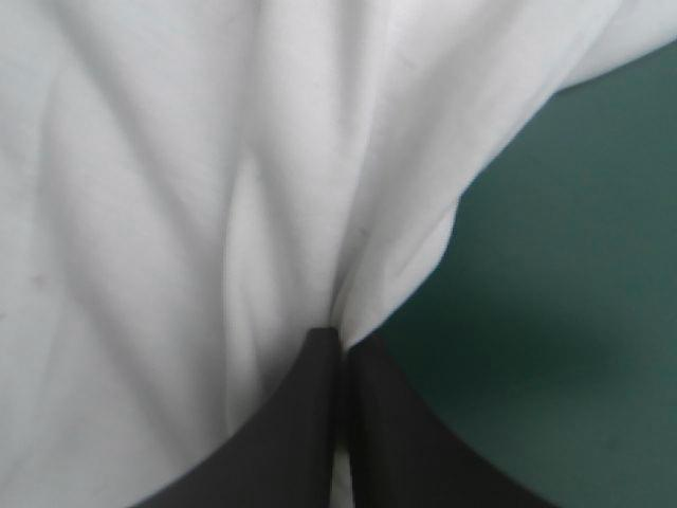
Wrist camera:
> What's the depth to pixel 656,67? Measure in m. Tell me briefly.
0.113 meters, roughly.
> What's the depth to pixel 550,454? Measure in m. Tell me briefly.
0.126 meters, roughly.
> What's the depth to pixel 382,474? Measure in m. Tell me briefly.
0.068 meters, roughly.
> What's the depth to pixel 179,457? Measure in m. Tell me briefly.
0.140 meters, roughly.
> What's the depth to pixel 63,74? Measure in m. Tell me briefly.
0.129 meters, roughly.
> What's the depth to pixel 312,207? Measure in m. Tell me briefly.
0.118 meters, roughly.
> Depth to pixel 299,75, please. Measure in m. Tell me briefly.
Pixel 299,75 sits about 0.116 meters away.
